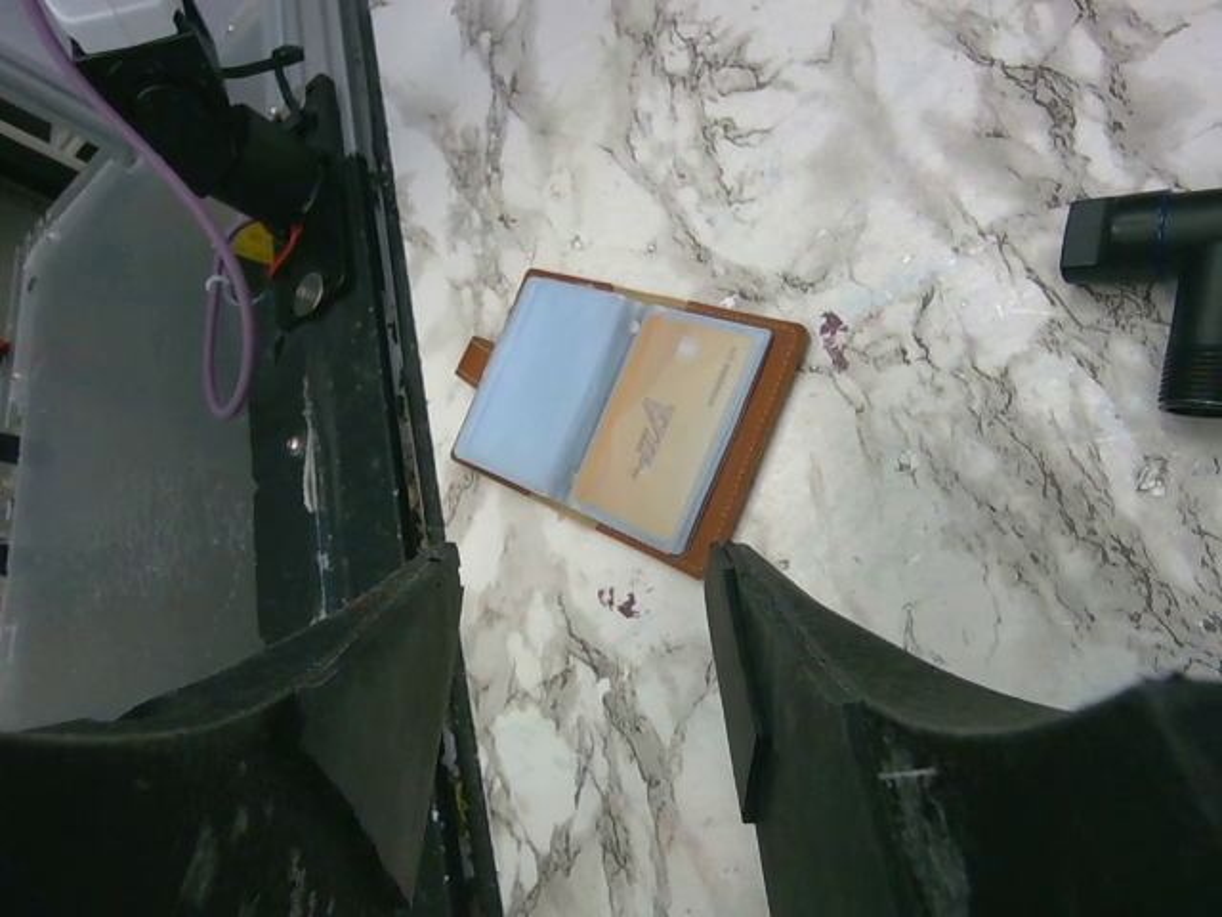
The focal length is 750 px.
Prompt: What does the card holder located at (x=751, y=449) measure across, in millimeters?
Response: The card holder located at (x=751, y=449): about 102 millimeters.

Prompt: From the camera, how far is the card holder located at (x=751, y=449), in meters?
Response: About 0.283 meters from the camera.

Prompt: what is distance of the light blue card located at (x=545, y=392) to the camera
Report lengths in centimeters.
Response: 33.9 centimeters from the camera.

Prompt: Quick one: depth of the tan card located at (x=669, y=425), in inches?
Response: The depth is 11.9 inches.

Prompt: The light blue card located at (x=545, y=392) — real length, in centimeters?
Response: close to 9.5 centimeters

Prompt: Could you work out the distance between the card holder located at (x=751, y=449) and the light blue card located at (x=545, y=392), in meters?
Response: It comes to 0.104 meters.

